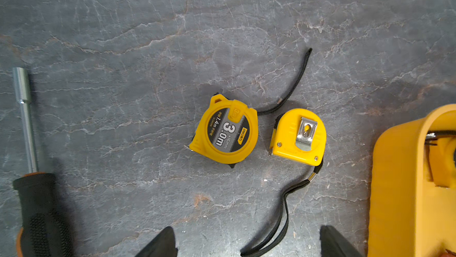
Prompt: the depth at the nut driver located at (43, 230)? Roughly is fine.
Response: 144 millimetres

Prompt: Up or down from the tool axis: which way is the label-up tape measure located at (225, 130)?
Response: up

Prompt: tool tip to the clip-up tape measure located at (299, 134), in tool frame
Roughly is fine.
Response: 56 millimetres to the right; 10 millimetres up; 104 millimetres forward

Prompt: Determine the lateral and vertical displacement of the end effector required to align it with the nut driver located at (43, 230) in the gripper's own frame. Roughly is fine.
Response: 168 millimetres to the left; 40 millimetres down

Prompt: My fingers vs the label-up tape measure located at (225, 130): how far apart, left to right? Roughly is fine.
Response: 19 millimetres to the left

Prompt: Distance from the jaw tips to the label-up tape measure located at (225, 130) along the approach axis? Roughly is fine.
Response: 89 millimetres

